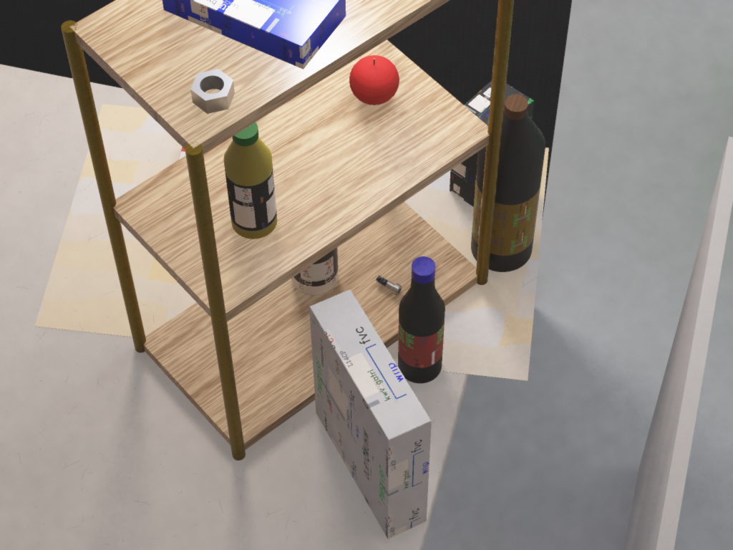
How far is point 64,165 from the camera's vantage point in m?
2.407

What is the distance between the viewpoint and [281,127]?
6.639 ft

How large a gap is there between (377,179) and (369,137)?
6.8cm

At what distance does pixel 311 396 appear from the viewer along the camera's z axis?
7.063 feet

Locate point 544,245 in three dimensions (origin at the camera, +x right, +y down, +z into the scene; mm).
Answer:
(368, -61, 3329)

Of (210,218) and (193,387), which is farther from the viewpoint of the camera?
(193,387)

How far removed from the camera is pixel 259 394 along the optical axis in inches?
84.76

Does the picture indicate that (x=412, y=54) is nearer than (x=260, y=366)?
No

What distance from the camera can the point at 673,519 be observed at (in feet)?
6.251

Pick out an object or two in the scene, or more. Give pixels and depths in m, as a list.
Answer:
- nut (211,83): 1.647 m
- box (370,413): 1.871 m

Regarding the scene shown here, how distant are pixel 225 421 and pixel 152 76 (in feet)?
2.011

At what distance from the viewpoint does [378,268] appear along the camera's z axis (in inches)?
89.39

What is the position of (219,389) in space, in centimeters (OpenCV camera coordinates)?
(-19.7, 15.3, 215.8)

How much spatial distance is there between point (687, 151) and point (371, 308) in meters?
1.450

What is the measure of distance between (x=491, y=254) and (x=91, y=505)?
0.649 m

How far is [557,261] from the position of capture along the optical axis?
3.306 m

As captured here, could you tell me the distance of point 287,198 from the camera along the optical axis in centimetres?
195.8

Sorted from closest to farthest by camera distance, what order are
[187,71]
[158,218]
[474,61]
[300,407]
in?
1. [187,71]
2. [158,218]
3. [300,407]
4. [474,61]
